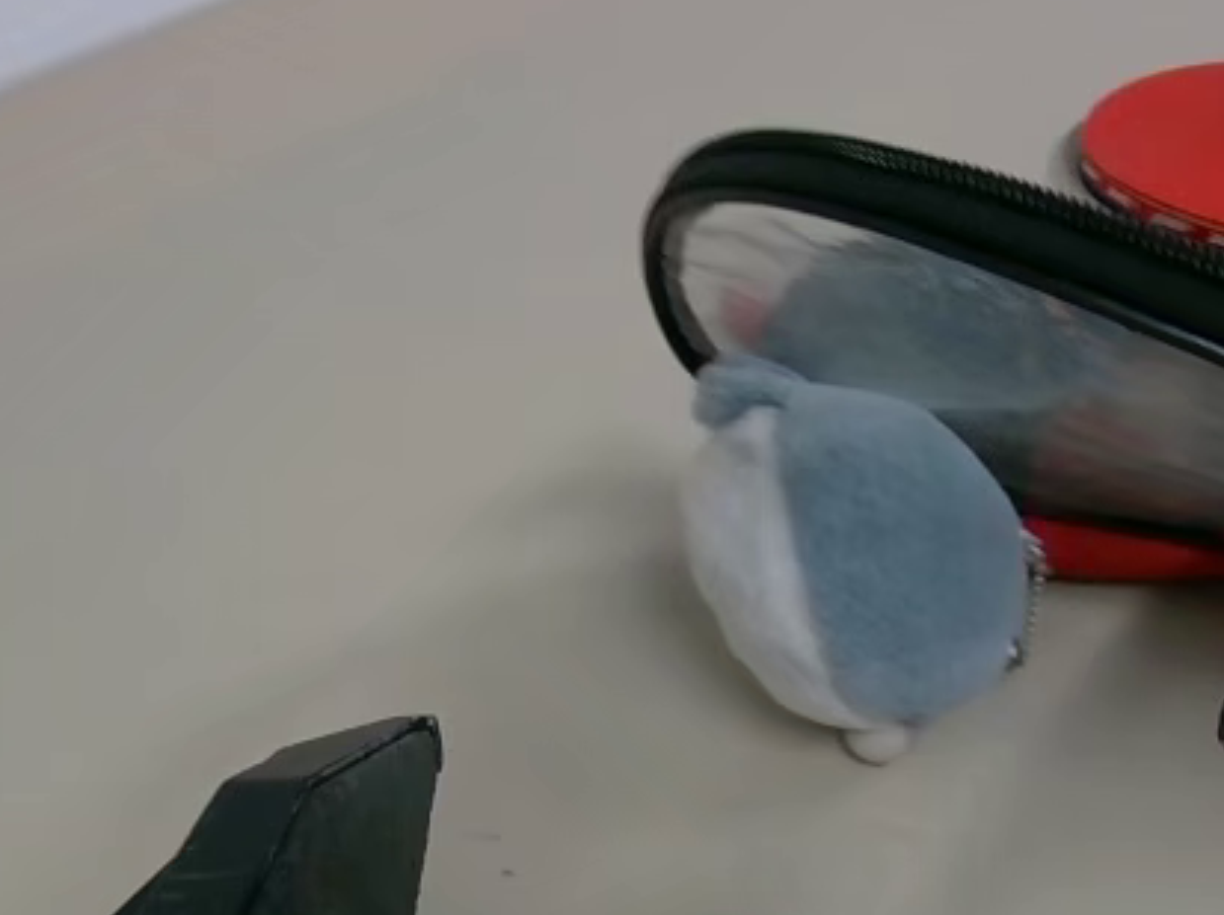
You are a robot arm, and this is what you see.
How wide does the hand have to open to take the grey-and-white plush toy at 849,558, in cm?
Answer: ~7.9 cm
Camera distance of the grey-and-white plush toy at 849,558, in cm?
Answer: ~21.0 cm
